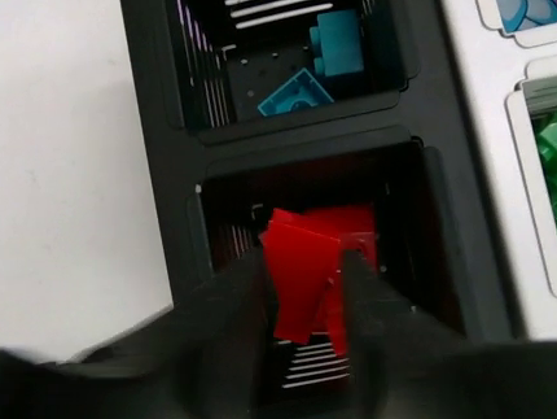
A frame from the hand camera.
Q1. Distance of the white bin at 483,81 from the lens?
A1. 162 mm.

Q2. Locate a red brick with one point.
A2. 298,254

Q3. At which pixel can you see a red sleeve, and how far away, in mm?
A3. No red sleeve in this image.

